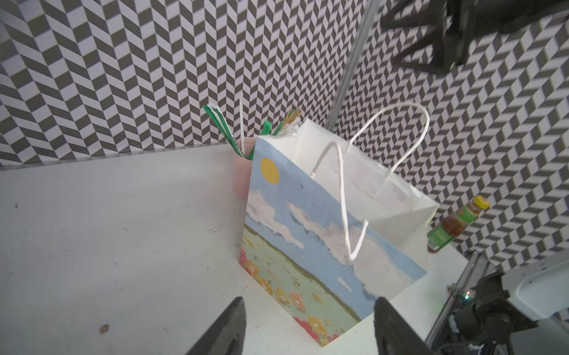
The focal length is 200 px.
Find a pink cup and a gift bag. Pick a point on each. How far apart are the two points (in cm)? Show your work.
Pink cup: pixel (241, 164), depth ~ 46.1 cm
Gift bag: pixel (335, 247), depth ~ 22.3 cm
Offset in the image plane ~ 21.5 cm
Depth offset = 46.1 - 22.3 = 23.8 cm
Straight-line distance = sqrt(offset in the image plane**2 + depth offset**2) = sqrt(21.5**2 + 23.8**2) = 32.1 cm
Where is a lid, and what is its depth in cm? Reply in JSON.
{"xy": [479, 200], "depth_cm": 47.1}
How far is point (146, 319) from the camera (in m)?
0.296
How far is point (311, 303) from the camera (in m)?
0.300
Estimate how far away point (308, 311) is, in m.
0.316
